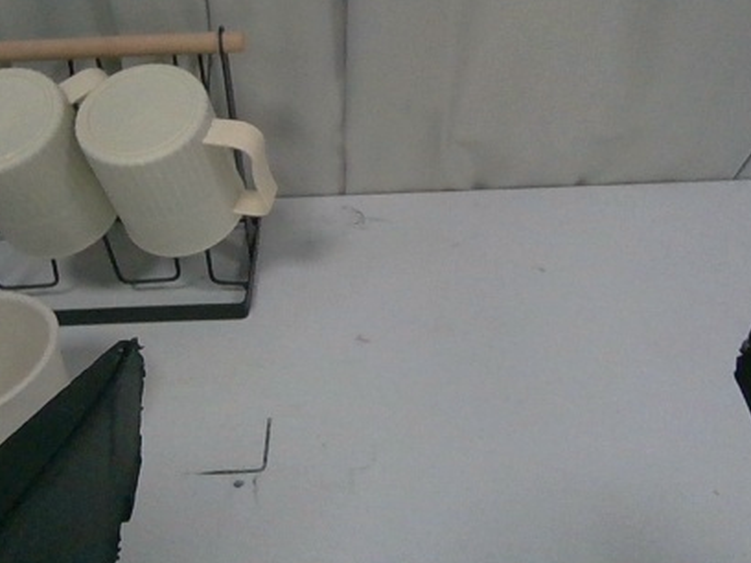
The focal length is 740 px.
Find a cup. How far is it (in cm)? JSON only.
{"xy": [157, 148], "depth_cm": 39.0}
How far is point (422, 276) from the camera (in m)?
0.528
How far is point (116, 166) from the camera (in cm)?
38.8
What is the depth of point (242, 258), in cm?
53.5
